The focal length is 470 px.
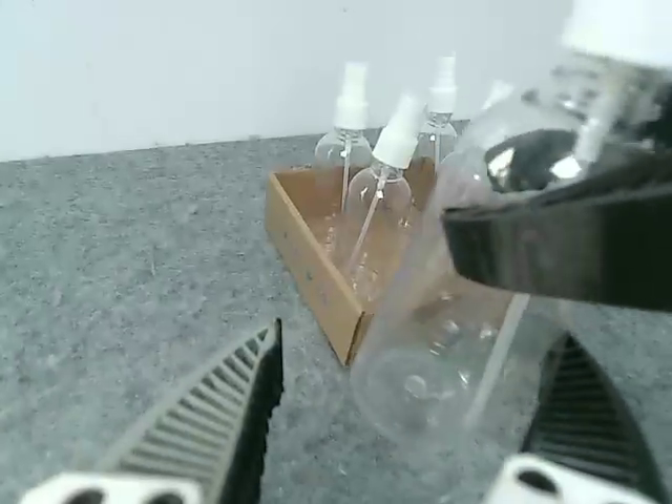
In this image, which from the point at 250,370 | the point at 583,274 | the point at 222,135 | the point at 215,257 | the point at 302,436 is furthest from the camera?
the point at 222,135

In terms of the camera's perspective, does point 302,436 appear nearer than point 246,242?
Yes

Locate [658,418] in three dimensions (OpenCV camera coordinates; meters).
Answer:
(0.209, 0.106, 0.305)

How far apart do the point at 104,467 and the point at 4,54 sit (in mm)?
420

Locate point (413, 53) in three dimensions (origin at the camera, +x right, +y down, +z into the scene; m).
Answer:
(0.090, -0.229, 0.542)

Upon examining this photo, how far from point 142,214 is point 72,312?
0.109 meters

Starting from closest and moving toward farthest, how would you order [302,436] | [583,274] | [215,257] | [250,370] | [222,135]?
[583,274]
[250,370]
[302,436]
[215,257]
[222,135]

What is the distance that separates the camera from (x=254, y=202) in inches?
16.69

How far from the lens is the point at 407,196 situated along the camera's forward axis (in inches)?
11.72

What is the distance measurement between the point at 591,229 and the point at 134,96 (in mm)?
455

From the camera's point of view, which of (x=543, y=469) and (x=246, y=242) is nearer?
(x=543, y=469)

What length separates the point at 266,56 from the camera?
46.9 centimetres

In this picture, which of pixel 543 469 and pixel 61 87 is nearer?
pixel 543 469

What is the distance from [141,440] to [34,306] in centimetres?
27.2

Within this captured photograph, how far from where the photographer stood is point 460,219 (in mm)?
85

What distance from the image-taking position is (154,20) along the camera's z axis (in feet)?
1.336

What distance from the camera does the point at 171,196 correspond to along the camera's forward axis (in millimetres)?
413

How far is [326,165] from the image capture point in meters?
0.335

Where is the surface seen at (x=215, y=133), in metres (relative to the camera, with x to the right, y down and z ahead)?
(-0.123, -0.125, 0.494)

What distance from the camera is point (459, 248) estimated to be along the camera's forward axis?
87mm

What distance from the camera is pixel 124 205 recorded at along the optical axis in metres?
0.395

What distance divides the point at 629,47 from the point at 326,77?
46.4cm

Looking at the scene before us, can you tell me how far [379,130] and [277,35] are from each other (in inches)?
6.79
